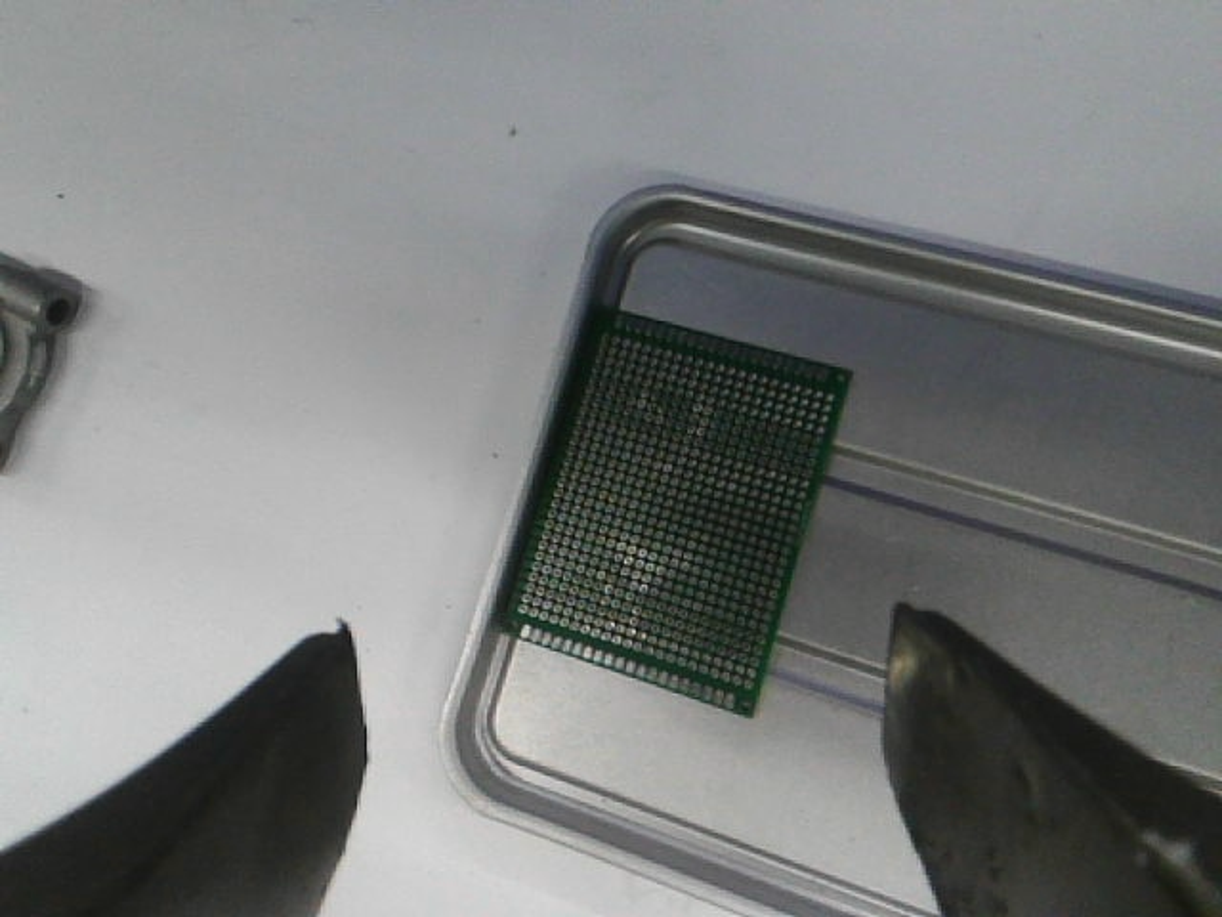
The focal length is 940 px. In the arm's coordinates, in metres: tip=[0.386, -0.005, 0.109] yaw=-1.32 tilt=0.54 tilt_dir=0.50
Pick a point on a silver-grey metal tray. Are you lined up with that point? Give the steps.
Silver-grey metal tray: at (917, 268)
Spot straight below the gripper: (691, 646)
Gap right in the image ≈ 0.054 m
Gap up in the image ≈ 0.083 m
Image right, in the arm's axes = (cos(yaw), sin(yaw)) = (cos(-1.32), sin(-1.32)) = (0.248, -0.969)
Image up, in the arm's axes = (-sin(yaw), cos(yaw)) = (0.969, 0.248)
Move = gap right × image right + gap up × image up = 0.054 × (0.248, -0.969) + 0.083 × (0.969, 0.248) = (0.094, -0.032) m
Goal = tip + move = (0.386, -0.005) + (0.094, -0.032) = (0.480, -0.037) m
Distance to move = √(0.094² + (-0.032)²) = 0.099 m
Lined up (within 0.02 m)? 0.099 ≥ 0.02, so no
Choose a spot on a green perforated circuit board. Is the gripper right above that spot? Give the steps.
Green perforated circuit board: at (682, 509)
Spot straight below the gripper: (691, 646)
Gap right in the image ≈ -0.001 m
Gap up in the image ≈ 0.031 m
Image right, in the arm's axes = (cos(yaw), sin(yaw)) = (cos(-1.32), sin(-1.32)) = (0.248, -0.969)
Image up, in the arm's axes = (-sin(yaw), cos(yaw)) = (0.969, 0.248)
Move = gap right × image right + gap up × image up = -0.001 × (0.248, -0.969) + 0.031 × (0.969, 0.248) = (0.030, 0.009) m
Goal = tip + move = (0.386, -0.005) + (0.030, 0.009) = (0.416, 0.004) m
Distance to move = √(0.030² + 0.009²) = 0.031 m
Lined up (within 0.02 m)? 0.031 ≥ 0.02, so no
